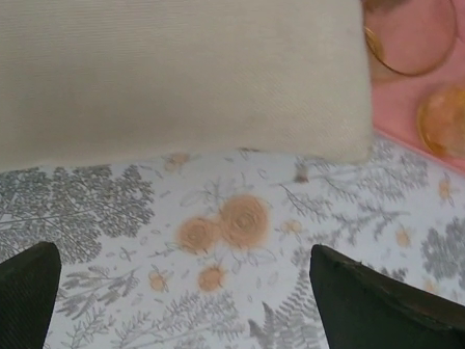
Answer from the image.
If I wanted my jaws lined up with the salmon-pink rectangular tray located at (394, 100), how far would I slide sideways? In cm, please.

right by 19.1 cm

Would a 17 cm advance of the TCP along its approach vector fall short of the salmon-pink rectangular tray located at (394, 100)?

yes

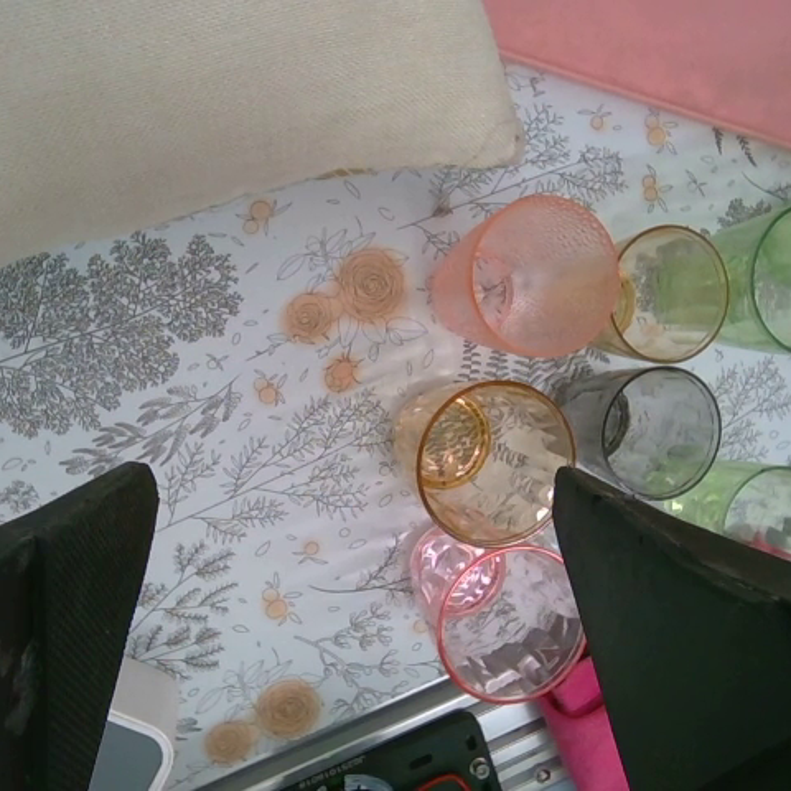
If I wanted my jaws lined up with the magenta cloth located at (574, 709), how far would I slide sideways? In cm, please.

right by 14.2 cm

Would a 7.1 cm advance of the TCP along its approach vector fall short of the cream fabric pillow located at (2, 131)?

yes

